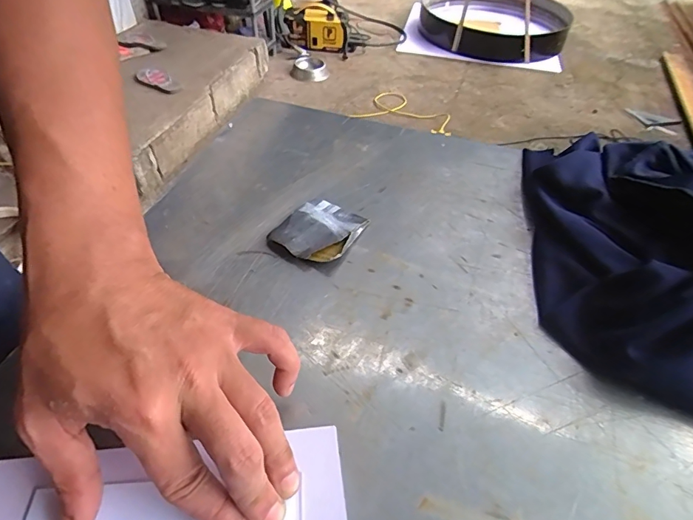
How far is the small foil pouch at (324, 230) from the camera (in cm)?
36.7
